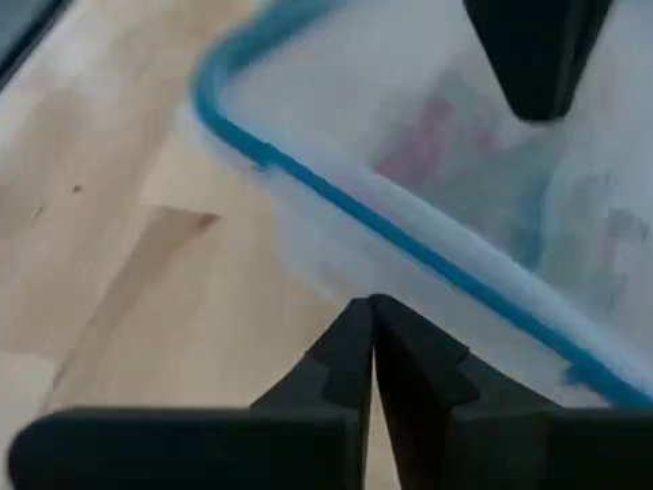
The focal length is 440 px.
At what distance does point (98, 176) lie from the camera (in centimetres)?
20.1

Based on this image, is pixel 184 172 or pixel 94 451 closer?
pixel 94 451

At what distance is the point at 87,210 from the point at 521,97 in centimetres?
17.8

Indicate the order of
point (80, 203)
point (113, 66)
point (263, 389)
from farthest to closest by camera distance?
1. point (113, 66)
2. point (80, 203)
3. point (263, 389)

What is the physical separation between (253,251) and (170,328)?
1.73 inches

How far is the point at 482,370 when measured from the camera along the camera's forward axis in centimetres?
6.8

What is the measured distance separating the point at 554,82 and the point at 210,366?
0.491 ft

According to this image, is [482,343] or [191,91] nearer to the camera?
[482,343]

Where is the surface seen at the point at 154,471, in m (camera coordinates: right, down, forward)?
(-0.014, 0.018, 0.036)

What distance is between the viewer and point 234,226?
0.618 ft

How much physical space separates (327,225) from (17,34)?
8.50 inches

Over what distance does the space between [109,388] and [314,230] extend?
96 millimetres

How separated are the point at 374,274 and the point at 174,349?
0.081 metres

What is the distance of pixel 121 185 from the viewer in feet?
0.651

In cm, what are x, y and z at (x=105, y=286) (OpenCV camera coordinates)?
(-8.7, 1.6, 17.4)

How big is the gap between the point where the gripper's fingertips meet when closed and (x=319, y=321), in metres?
0.062

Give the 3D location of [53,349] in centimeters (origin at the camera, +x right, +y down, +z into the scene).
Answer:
(-9.9, 3.8, 16.1)

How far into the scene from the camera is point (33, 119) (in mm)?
218

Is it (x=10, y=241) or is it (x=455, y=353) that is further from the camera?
(x=10, y=241)

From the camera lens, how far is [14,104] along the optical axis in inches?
8.80

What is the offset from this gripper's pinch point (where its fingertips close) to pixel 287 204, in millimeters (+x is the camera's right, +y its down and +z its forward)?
(-29, -36, 85)

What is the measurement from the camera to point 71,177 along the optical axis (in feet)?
0.659

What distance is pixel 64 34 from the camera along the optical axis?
25.1 cm

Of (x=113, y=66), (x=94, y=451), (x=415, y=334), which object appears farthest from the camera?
(x=113, y=66)

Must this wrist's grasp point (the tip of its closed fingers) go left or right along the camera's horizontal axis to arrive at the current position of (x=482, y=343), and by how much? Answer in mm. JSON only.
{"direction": "right", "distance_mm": 46}

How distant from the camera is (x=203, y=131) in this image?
0.215 meters

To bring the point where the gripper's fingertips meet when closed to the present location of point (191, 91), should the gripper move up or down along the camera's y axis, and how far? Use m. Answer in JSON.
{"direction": "up", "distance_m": 0.098}
